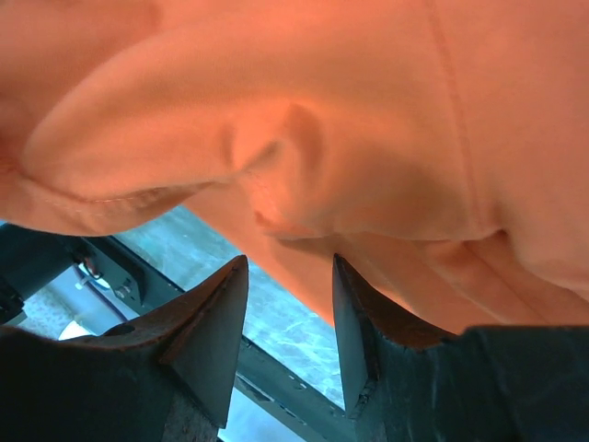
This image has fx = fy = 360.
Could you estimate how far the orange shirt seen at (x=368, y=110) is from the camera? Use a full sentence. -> The picture puts the orange shirt seen at (x=368, y=110) at a depth of 7.9 centimeters.
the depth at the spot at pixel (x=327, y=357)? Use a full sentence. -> From the lens, the spot at pixel (x=327, y=357) is about 22.5 centimeters away.
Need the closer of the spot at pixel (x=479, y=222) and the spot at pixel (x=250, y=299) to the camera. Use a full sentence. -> For the spot at pixel (x=479, y=222) versus the spot at pixel (x=250, y=299), closer to the camera is the spot at pixel (x=479, y=222).
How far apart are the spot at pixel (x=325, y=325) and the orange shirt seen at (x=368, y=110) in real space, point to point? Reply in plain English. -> Straight-line distance, the spot at pixel (x=325, y=325) to the orange shirt seen at (x=368, y=110): 14.6 centimeters.
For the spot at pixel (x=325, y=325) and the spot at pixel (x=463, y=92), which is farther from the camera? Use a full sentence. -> Between the spot at pixel (x=325, y=325) and the spot at pixel (x=463, y=92), the more distant from the lens is the spot at pixel (x=325, y=325).
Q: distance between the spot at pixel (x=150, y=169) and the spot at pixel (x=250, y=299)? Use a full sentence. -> distance from the spot at pixel (x=150, y=169) to the spot at pixel (x=250, y=299) is roughly 14.1 centimeters
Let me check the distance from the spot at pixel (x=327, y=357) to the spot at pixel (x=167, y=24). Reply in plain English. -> Straight-line distance, the spot at pixel (x=327, y=357) to the spot at pixel (x=167, y=24): 19.5 centimeters.
